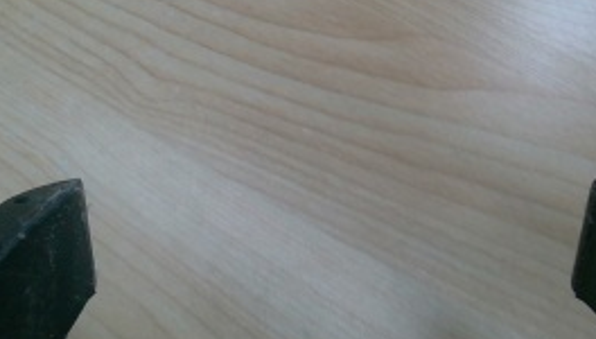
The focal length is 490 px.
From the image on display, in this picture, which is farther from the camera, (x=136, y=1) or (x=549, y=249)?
(x=136, y=1)

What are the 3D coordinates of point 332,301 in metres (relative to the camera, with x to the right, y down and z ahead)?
(0.009, 0.034, 0.125)

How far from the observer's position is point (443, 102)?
159 millimetres

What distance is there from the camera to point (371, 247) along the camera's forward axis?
13.3 cm

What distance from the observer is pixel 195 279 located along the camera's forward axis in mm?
127

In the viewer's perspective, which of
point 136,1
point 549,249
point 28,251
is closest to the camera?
point 28,251

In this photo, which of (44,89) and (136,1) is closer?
(44,89)

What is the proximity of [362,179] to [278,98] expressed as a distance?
39 millimetres

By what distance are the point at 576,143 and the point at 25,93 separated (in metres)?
0.174

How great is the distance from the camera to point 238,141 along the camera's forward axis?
0.489ft

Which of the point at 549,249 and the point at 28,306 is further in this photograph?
the point at 549,249

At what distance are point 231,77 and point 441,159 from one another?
0.235 feet

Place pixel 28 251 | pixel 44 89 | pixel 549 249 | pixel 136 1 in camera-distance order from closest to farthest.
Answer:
pixel 28 251, pixel 549 249, pixel 44 89, pixel 136 1

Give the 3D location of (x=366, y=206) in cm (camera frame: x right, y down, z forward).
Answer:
(1.9, 1.0, 13.9)

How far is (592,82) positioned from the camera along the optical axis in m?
0.165

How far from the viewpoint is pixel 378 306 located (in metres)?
0.125

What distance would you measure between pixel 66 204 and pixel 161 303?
5.1 centimetres

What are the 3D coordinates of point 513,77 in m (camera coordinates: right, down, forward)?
(0.072, -0.031, 0.165)

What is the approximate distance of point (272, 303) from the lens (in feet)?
0.408

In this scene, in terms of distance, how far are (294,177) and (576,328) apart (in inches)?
3.26

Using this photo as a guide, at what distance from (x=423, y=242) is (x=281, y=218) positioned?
0.039 metres

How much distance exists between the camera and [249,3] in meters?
0.180

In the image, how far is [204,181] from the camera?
142mm
